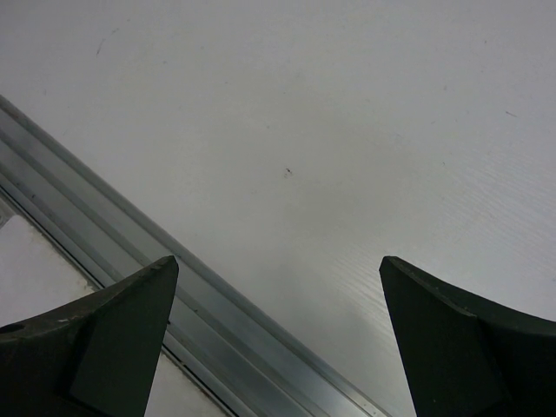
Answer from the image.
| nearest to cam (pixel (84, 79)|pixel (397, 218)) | Pixel (397, 218) |
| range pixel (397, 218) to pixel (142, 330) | 23.0cm |
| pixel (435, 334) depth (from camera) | 9.7cm |
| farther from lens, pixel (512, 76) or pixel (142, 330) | Pixel (512, 76) |
